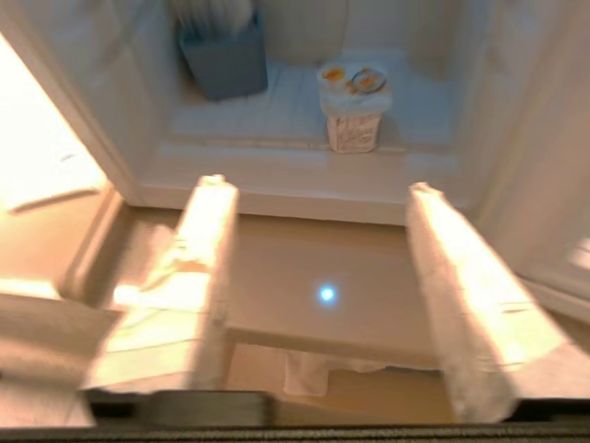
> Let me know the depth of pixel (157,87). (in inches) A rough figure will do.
~16 in
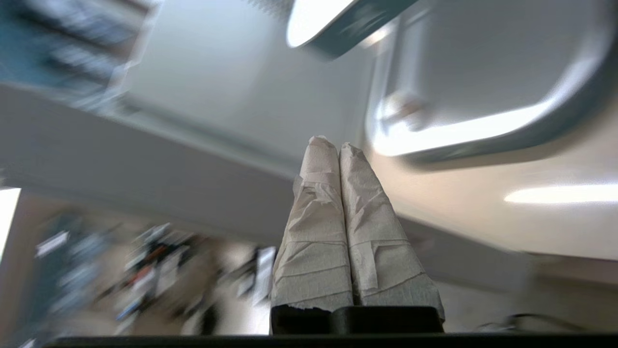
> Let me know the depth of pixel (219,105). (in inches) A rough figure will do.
~22 in
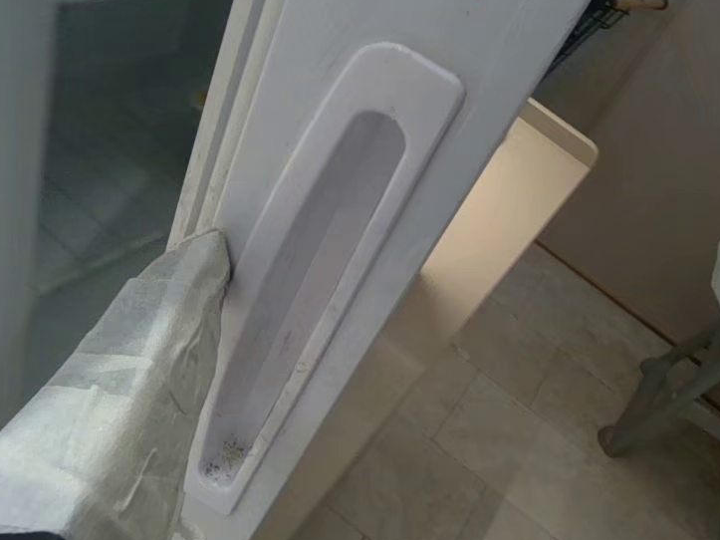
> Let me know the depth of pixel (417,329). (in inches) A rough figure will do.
~21 in
